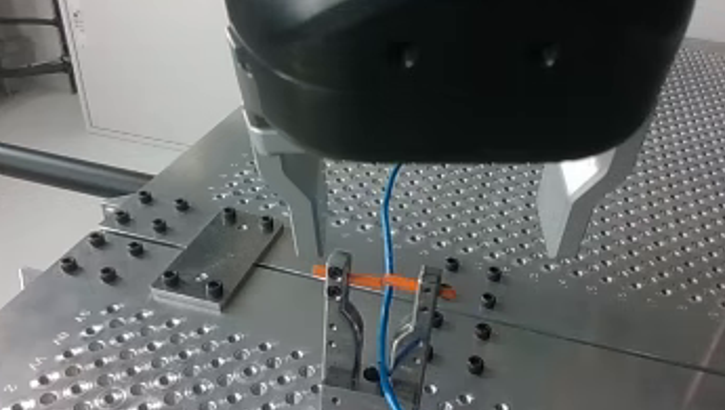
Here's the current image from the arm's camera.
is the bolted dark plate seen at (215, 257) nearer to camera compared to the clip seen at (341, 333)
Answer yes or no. No.
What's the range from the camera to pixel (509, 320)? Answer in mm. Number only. 407
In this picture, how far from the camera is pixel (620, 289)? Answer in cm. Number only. 44.0
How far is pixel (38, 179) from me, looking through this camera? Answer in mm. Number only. 603
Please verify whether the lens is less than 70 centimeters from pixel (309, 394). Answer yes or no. Yes.
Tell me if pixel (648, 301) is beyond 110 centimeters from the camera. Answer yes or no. No.
